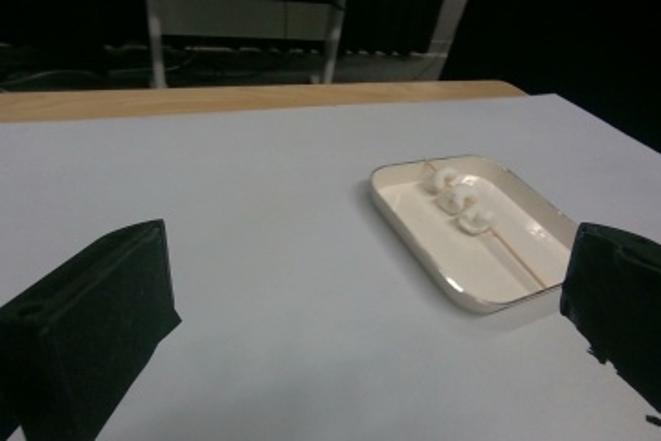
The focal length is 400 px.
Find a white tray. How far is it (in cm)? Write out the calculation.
Location: (494, 269)
Endpoints: (395, 164), (548, 290)
Size in pixels = sqrt((548 - 395)^2 + (290 - 164)^2) = 198 px
Actual size: about 15.3 cm
Depth = focal length * actual size / size in pixels = 400 * 15.3 / 198 = 30.9 cm
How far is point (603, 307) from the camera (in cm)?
7.5
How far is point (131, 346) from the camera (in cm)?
7.4
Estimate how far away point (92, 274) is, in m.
0.065
